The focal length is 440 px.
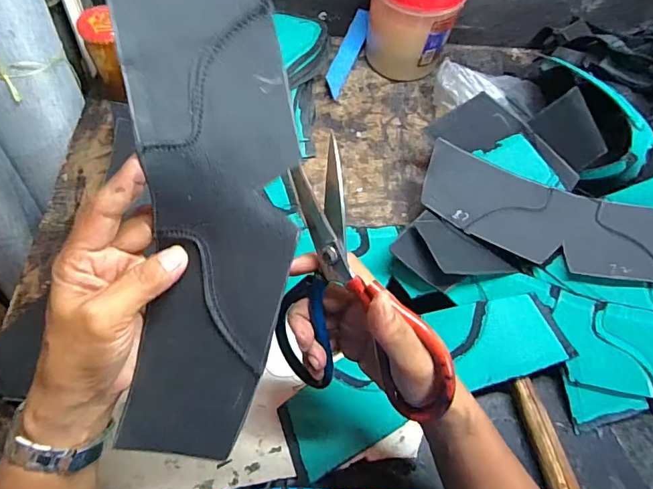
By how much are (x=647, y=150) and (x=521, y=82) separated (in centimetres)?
17.8

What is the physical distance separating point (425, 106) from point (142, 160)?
0.484 meters

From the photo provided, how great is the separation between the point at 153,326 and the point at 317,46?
1.596 ft

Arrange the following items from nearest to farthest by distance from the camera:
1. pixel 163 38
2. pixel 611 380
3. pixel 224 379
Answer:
pixel 163 38
pixel 224 379
pixel 611 380

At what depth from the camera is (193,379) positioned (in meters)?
0.262

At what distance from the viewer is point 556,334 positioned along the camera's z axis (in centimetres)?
45.1

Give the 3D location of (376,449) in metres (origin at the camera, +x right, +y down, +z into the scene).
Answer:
(0.046, 0.191, 0.407)

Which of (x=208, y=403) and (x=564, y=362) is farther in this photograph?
(x=564, y=362)

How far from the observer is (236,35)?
0.232m

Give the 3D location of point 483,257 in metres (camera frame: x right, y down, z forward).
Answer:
(0.170, 0.014, 0.485)

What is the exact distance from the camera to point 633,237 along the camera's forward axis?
0.457m

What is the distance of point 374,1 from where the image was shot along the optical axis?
0.582 meters

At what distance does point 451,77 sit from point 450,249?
244mm

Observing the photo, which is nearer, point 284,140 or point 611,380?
point 284,140

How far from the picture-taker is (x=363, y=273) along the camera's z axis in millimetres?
291

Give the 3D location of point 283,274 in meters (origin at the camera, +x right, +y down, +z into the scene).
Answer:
(-0.025, 0.018, 0.252)

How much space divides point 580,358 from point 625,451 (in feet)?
0.329

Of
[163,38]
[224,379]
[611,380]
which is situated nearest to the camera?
[163,38]

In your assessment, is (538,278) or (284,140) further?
(538,278)

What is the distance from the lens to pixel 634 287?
18.04 inches

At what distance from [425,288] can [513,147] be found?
0.190 metres

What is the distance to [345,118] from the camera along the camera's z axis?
0.611 m

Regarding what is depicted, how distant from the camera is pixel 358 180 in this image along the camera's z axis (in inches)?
22.34
